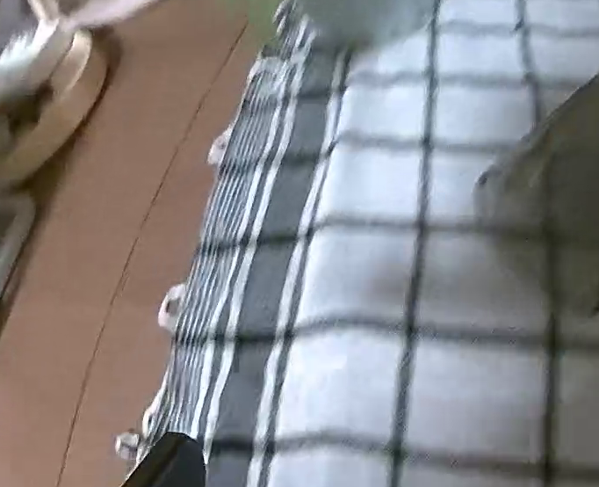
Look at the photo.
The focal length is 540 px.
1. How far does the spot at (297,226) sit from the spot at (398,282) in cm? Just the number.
6.6
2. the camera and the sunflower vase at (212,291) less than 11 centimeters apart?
Not visible.
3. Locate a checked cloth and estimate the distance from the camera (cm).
(432,373), 21.3 centimeters
